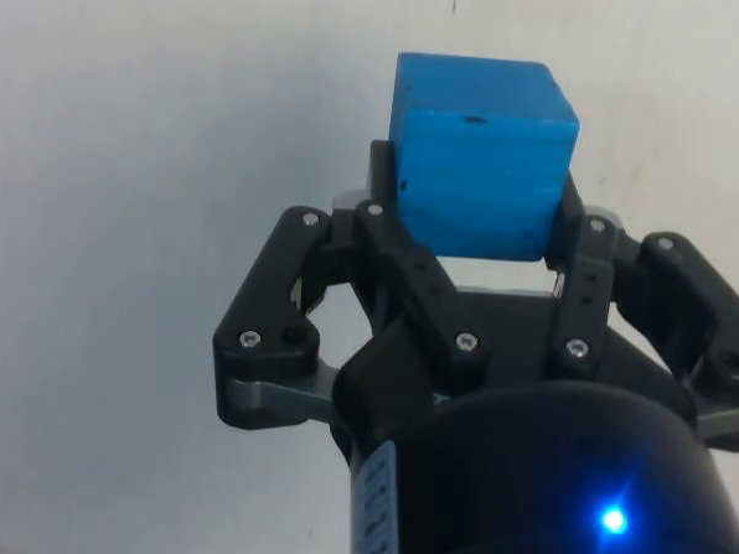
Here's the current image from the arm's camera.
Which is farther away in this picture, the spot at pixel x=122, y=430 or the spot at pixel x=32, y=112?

the spot at pixel x=122, y=430

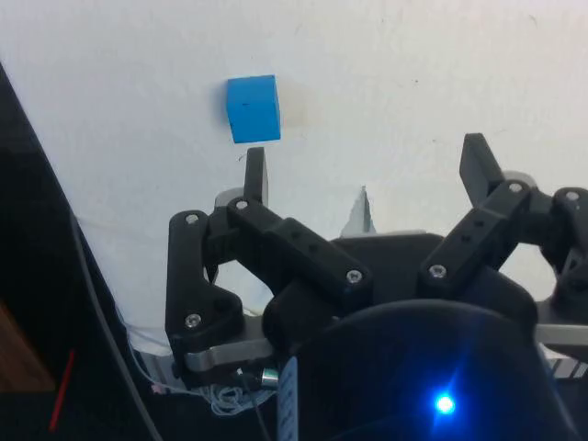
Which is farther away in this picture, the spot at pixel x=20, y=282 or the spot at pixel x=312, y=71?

the spot at pixel x=20, y=282

